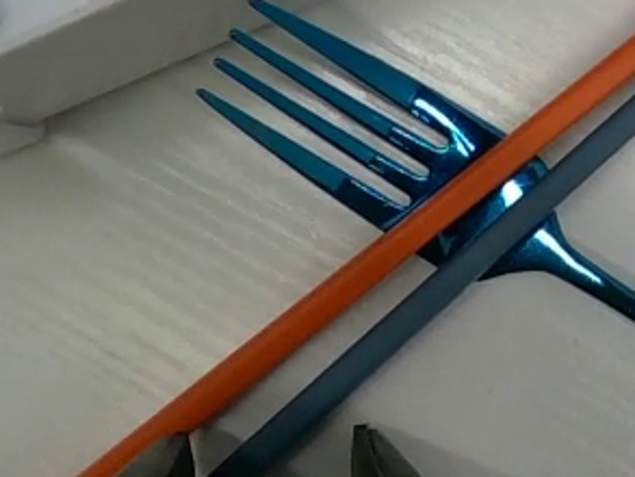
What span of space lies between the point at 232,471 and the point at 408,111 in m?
0.069

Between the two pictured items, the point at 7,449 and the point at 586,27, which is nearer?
the point at 586,27

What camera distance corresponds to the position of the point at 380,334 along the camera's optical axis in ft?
0.474

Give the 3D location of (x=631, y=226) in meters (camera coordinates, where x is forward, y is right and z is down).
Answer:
(0.138, 0.050, -0.002)

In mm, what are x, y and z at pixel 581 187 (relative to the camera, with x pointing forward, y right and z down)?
(140, 42, -8)

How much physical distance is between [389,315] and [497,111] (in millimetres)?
37

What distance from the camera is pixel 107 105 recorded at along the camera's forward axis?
0.154 meters

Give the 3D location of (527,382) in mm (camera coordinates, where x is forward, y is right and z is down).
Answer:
(142, 35, 24)

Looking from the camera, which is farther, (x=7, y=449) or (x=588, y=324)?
(x=7, y=449)

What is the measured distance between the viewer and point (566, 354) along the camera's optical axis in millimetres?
141

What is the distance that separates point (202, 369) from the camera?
15.2 cm

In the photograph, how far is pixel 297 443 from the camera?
0.488 ft

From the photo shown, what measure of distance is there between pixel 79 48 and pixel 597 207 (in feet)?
0.272

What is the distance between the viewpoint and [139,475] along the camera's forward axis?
0.115 meters

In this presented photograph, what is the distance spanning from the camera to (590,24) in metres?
0.139

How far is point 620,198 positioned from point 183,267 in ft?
0.244

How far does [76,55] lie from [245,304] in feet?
0.164

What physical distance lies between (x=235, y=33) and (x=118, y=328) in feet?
0.183

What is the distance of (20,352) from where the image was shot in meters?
0.159

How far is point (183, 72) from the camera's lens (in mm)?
151
